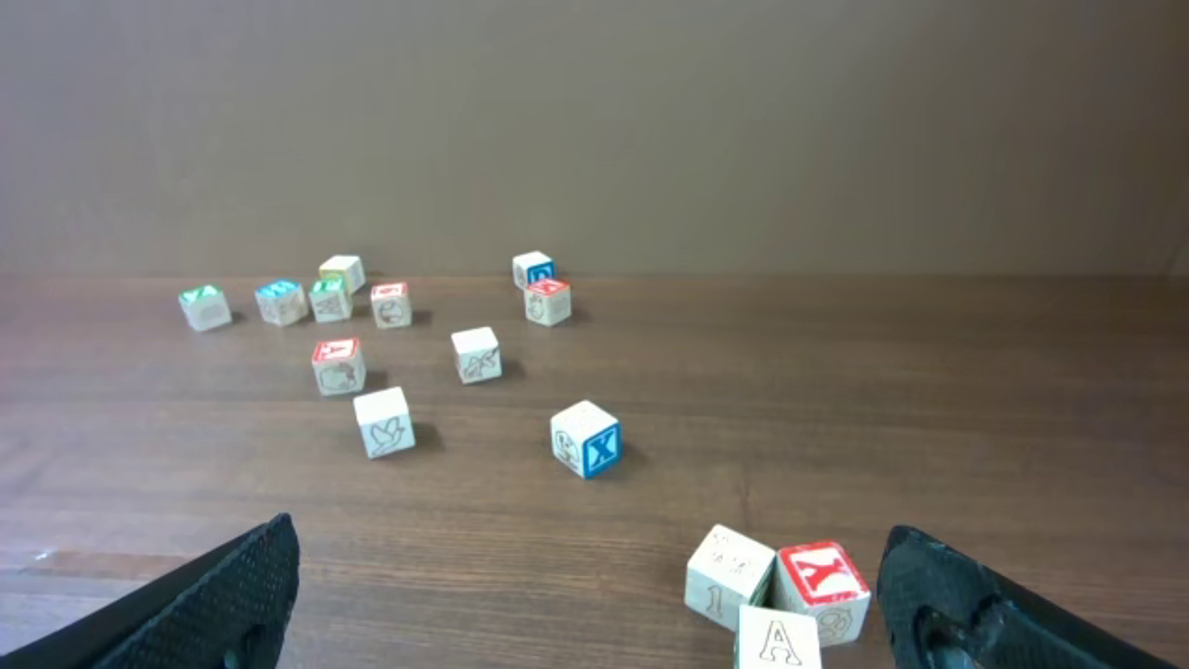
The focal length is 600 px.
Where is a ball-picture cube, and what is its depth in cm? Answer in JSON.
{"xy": [381, 407], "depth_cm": 37.4}
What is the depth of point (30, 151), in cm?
59.9
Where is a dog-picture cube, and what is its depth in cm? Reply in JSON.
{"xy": [584, 428], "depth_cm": 34.6}
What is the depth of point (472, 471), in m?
0.363
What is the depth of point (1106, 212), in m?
0.546
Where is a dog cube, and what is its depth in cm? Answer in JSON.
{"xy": [729, 569], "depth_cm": 26.0}
